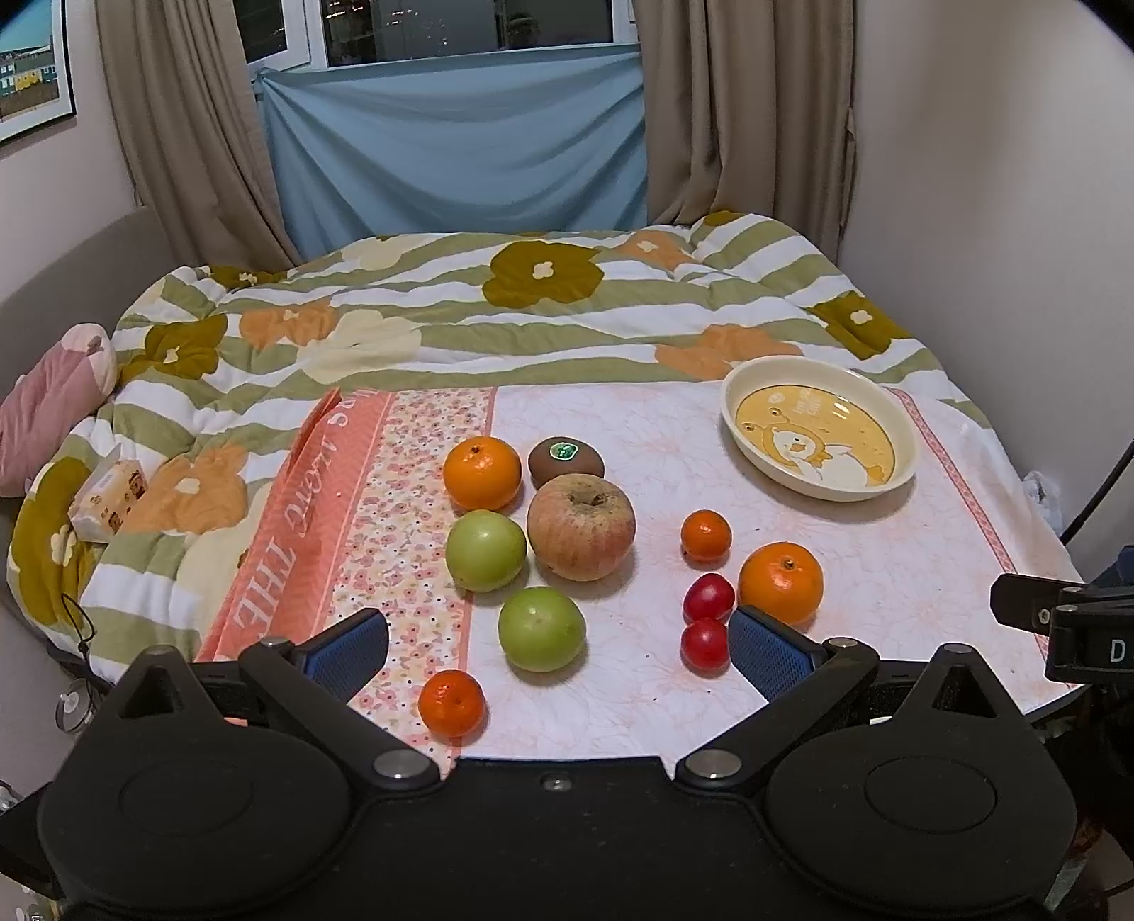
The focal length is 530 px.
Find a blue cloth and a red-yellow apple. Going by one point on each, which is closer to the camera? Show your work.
Blue cloth: at (505, 142), depth ≈ 132.9 cm
Red-yellow apple: at (580, 519), depth ≈ 32.7 cm
Compare the depths: 32.7 < 132.9
Closer to the camera: red-yellow apple
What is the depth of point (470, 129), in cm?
129.0
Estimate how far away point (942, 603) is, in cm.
32.7
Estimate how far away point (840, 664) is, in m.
0.09
